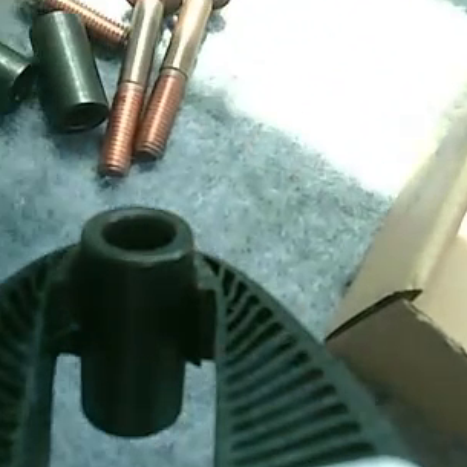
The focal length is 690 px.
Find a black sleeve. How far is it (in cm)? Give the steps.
Location: (132, 319)
Edges: (126, 207), (150, 434)
Size in the image = √((150 - 126)² + (434 - 207)²) = 228 px
Actual size ≈ 3.9 cm
Depth = focal length × actual size / size in the image = 690 × 3.9 / 228 = 11.8 cm
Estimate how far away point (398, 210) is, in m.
0.203
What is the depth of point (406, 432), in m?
0.183
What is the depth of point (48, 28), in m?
0.209
